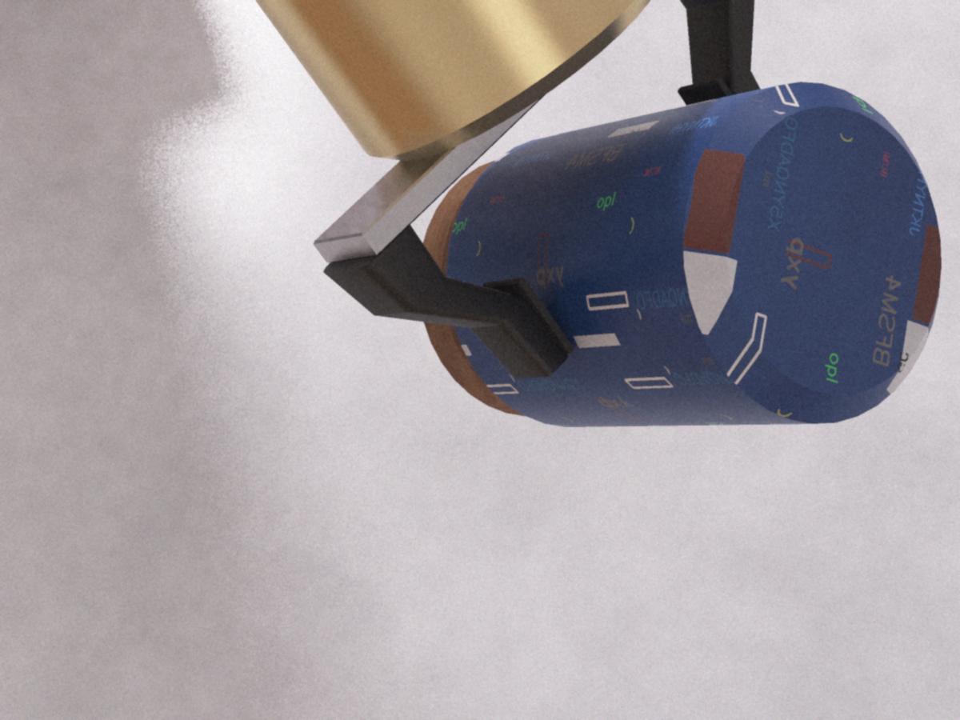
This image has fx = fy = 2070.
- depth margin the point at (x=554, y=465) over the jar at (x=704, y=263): 258 millimetres
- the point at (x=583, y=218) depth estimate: 446 millimetres
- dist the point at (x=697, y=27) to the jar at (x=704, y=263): 97 millimetres
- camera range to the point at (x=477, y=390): 510 millimetres
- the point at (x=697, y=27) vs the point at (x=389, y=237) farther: The point at (x=697, y=27)
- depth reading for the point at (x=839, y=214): 430 millimetres
